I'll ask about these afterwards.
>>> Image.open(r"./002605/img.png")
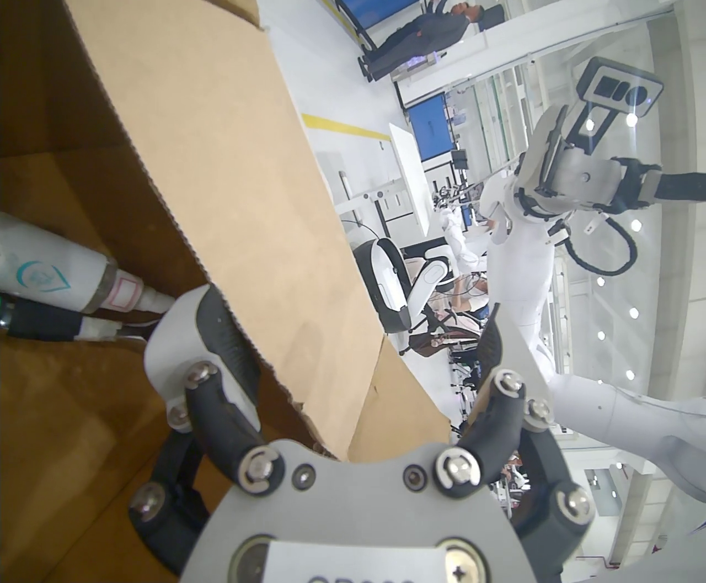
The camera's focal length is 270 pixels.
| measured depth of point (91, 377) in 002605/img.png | 16.5 cm |
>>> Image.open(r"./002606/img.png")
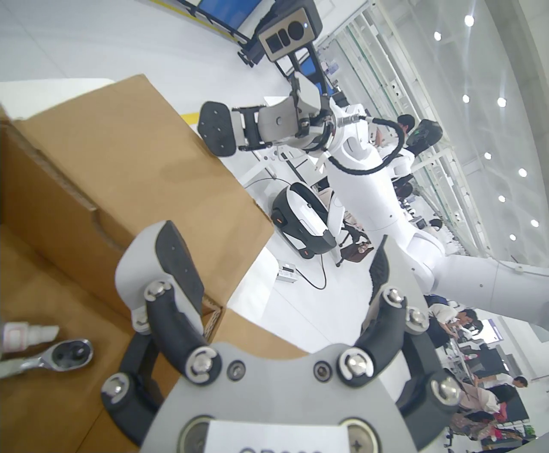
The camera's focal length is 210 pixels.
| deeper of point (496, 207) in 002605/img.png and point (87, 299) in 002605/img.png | Point (496, 207) in 002605/img.png |
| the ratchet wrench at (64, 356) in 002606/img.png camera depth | 19.5 cm |
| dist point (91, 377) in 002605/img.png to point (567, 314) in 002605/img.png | 748.7 cm |
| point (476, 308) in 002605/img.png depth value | 232.7 cm |
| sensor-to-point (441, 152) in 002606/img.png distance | 531.9 cm |
